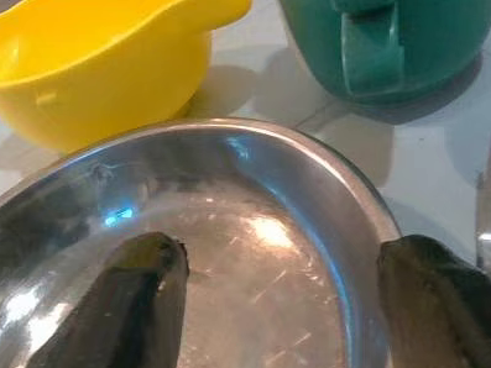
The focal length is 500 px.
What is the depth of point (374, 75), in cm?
14.2
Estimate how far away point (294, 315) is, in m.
0.149
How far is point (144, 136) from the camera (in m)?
0.185
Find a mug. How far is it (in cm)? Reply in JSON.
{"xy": [386, 24], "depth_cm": 12.9}
